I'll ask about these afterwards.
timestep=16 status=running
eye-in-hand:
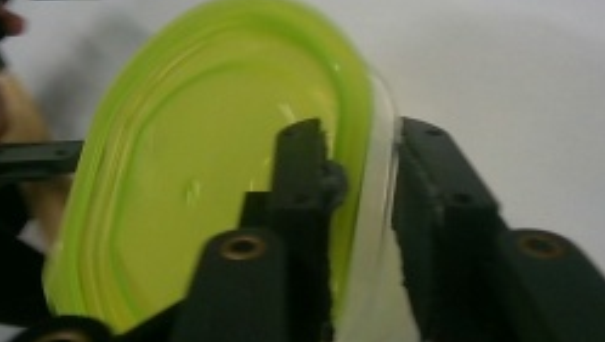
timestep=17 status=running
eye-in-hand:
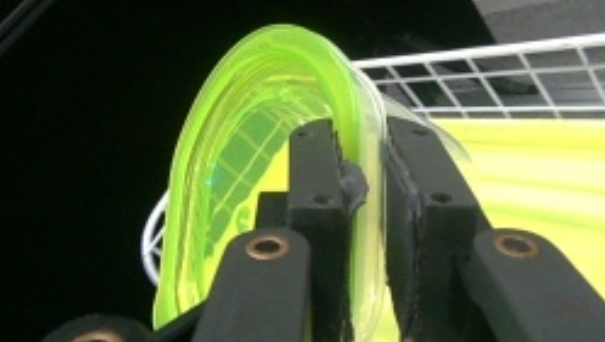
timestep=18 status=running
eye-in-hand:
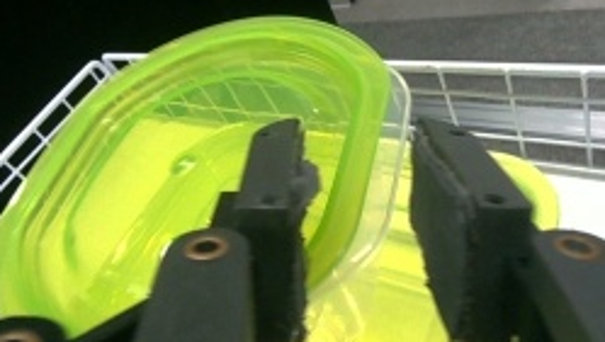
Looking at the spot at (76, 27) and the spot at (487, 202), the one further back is the spot at (76, 27).
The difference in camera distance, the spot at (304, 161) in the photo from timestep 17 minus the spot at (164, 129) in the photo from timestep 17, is -113 centimetres.
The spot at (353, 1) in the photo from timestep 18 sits 194 centimetres from the camera.
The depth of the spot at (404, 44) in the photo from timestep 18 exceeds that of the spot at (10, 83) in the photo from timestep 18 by 56 centimetres.
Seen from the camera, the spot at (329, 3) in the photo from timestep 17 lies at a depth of 147 centimetres.
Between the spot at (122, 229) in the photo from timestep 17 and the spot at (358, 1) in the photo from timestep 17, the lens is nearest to the spot at (122, 229) in the photo from timestep 17.
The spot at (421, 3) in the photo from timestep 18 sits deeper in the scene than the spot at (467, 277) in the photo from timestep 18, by 168 centimetres.
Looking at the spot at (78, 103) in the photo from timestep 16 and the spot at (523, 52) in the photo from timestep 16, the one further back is the spot at (78, 103) in the photo from timestep 16.
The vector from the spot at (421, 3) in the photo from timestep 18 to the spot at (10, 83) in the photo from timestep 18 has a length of 127 centimetres.
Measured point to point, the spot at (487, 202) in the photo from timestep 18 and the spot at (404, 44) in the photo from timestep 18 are 167 centimetres apart.
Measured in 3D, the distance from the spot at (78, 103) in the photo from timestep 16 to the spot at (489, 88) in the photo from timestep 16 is 24 centimetres.
